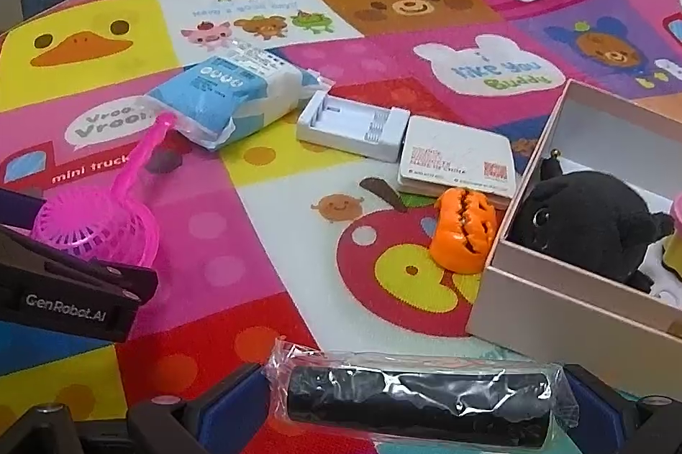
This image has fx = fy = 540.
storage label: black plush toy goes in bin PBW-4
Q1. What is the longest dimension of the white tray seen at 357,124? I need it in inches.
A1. 3.0 inches

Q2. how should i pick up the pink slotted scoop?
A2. grip it by its long thin handle and lift it gently.

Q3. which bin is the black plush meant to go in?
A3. bin PBW-4

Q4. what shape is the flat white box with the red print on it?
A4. square with rounded corners

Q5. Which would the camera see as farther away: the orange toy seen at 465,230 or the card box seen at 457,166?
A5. the card box

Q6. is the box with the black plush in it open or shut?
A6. open

